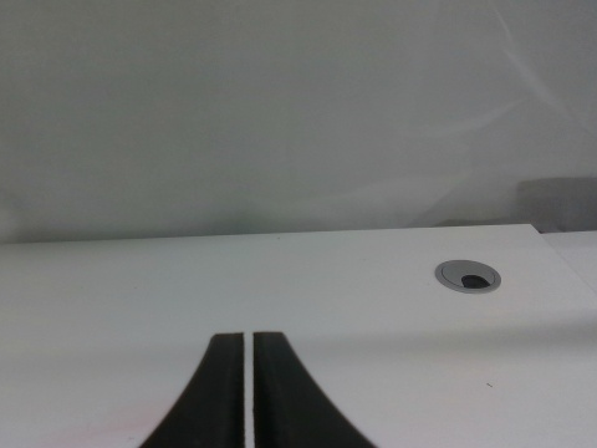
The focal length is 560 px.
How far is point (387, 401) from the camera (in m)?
0.377
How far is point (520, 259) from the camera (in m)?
0.532
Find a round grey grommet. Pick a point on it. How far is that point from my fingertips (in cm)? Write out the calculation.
Where the fingertips would meet: pixel (256, 378), depth ≈ 11.9 cm
Round grey grommet: pixel (467, 275), depth ≈ 50.7 cm
Forward = object depth - fingertip depth = 50.7 - 11.9 = 38.8 cm
Right of the fingertips ≈ 21.3 cm
Down from the fingertips ≈ 1.2 cm
Total distance = sqrt(forward^2 + right^2 + down^2) = sqrt(38.8^2 + 21.3^2 + 1.2^2) = 44.3 cm
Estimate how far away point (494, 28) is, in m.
0.537
